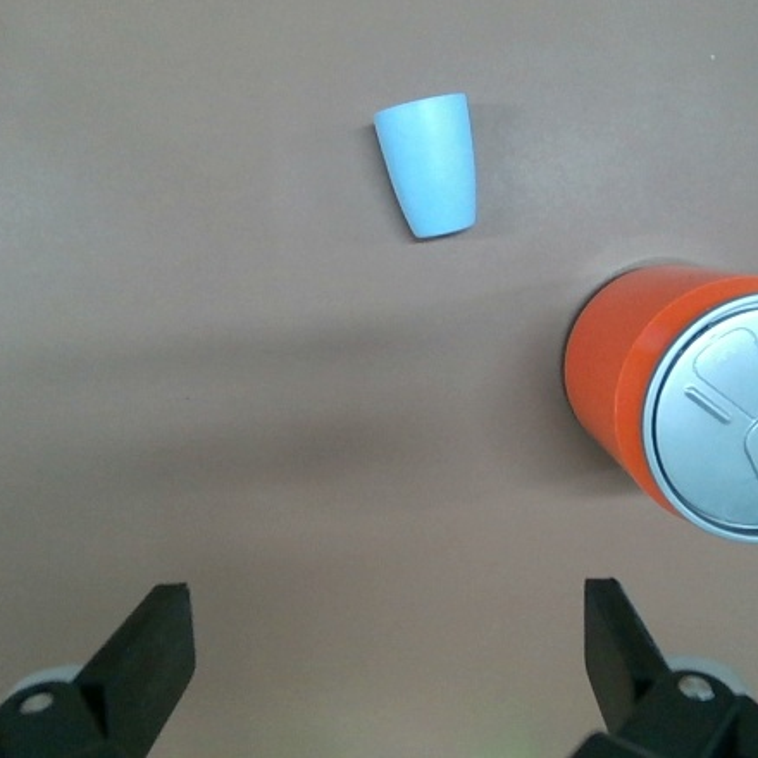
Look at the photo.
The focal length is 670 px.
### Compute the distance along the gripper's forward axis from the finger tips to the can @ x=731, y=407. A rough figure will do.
25 cm

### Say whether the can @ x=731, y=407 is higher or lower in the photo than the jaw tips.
higher

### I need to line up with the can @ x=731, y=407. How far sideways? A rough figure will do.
right by 20 cm

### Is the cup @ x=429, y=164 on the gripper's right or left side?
right

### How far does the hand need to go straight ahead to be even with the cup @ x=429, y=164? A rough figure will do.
38 cm

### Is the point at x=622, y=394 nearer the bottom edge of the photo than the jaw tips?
no

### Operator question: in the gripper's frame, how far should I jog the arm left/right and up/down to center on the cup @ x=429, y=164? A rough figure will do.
right by 1 cm; up by 16 cm

